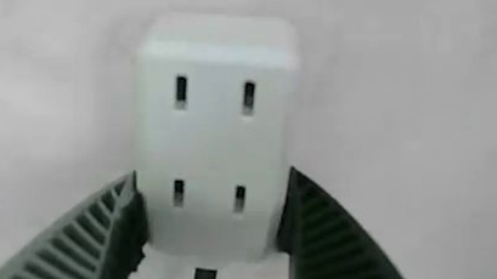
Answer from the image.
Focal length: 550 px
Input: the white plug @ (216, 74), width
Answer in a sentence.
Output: To fit around the white plug @ (216, 74), the fingers should spread 2.8 centimetres.
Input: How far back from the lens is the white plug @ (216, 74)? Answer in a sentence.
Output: The distance from the camera to the white plug @ (216, 74) comes out to 9.6 centimetres.
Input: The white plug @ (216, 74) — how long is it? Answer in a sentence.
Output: A ruler laid along the white plug @ (216, 74) would read about 5.2 centimetres.
